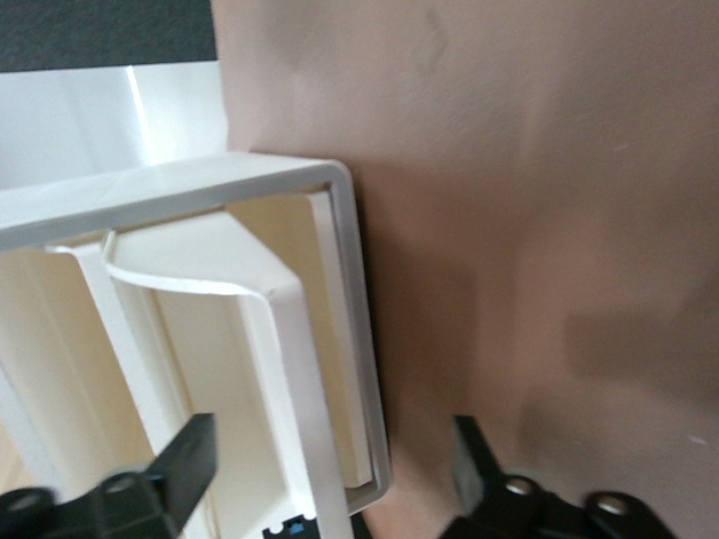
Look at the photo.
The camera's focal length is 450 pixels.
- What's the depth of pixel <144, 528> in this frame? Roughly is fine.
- 9 centimetres or so.
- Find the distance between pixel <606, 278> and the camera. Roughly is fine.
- It's 14 centimetres away.
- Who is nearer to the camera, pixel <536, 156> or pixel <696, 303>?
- Pixel <696, 303>, by the look of it.
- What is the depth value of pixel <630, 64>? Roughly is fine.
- Its depth is about 12 centimetres.
